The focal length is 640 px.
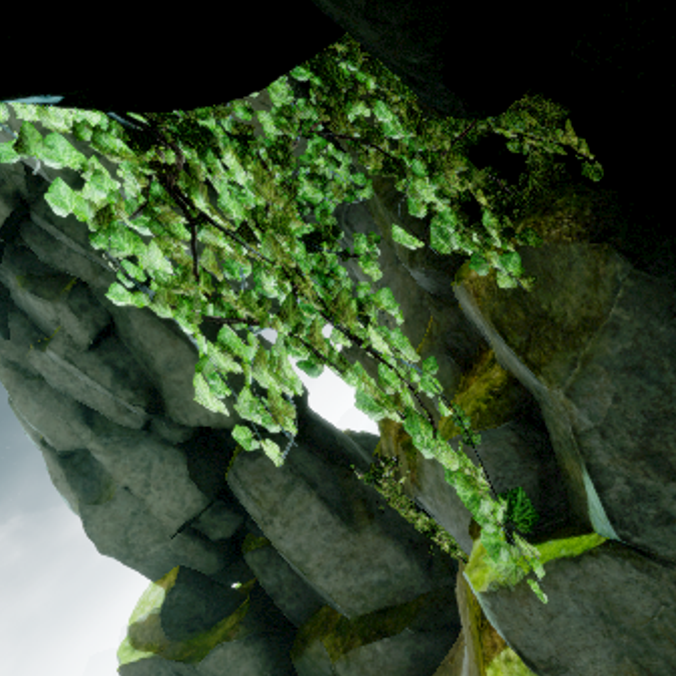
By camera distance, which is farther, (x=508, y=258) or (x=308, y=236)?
(x=508, y=258)

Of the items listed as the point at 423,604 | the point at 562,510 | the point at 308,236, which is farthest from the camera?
the point at 423,604

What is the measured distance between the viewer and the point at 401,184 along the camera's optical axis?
4217 mm

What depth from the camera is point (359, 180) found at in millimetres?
4528

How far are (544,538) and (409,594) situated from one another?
34.8 feet

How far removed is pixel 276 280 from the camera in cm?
315

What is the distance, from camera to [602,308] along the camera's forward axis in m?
4.10

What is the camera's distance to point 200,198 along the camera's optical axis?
312cm

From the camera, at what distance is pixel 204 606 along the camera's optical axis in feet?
59.1

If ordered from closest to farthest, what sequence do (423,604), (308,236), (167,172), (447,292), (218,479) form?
1. (167,172)
2. (308,236)
3. (447,292)
4. (423,604)
5. (218,479)

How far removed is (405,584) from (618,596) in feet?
36.7

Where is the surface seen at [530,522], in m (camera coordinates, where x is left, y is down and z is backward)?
(-0.95, 0.90, -3.06)

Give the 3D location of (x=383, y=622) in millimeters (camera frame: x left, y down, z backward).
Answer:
(-1099, 6529, -14761)

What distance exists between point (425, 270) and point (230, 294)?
3697 millimetres

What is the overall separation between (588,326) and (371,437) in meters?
16.6

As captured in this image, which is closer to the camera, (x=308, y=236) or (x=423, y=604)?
(x=308, y=236)

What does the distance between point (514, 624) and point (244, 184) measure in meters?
4.04

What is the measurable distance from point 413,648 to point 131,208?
13.7 meters

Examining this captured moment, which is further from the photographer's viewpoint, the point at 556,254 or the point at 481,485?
the point at 556,254

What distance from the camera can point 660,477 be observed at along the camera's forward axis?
13.7 ft

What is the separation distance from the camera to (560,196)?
4.69 meters

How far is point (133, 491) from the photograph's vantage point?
692 inches

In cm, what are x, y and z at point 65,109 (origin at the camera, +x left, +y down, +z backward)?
(123, -105, -311)
